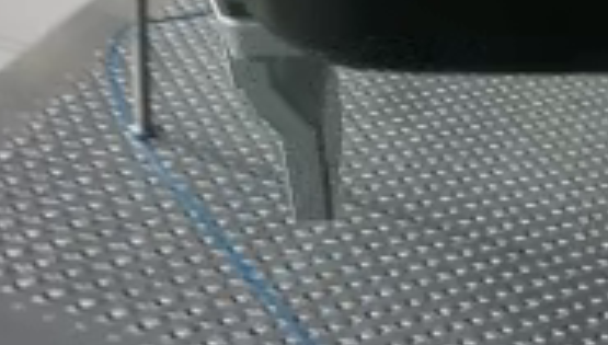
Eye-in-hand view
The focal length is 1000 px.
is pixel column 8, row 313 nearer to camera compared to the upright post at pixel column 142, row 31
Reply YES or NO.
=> YES
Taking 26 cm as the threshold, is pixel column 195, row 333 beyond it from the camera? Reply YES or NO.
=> YES
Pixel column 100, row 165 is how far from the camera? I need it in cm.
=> 71.7
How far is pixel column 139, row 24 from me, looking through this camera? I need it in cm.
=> 69.3
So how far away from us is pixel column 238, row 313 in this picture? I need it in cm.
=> 61.1
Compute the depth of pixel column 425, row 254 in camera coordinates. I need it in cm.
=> 66.2
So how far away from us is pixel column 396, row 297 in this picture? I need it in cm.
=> 62.9
